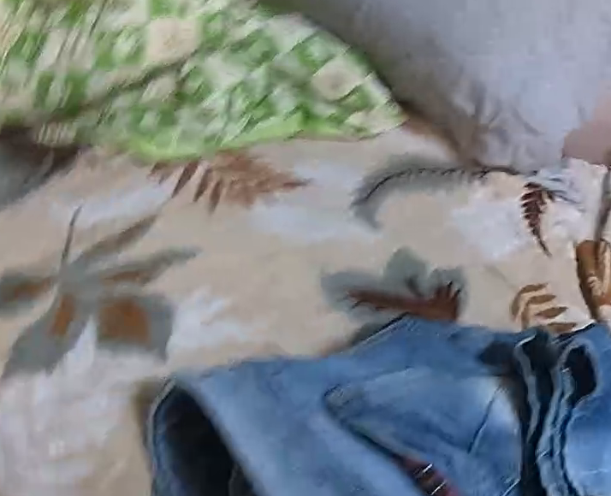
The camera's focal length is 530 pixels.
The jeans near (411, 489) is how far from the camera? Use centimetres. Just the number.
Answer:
25
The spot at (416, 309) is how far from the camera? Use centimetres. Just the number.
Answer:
43
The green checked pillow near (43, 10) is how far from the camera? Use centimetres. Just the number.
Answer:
39
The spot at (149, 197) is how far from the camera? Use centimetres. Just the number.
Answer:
41
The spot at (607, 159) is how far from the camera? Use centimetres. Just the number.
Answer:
80
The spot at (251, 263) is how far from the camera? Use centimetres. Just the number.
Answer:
40
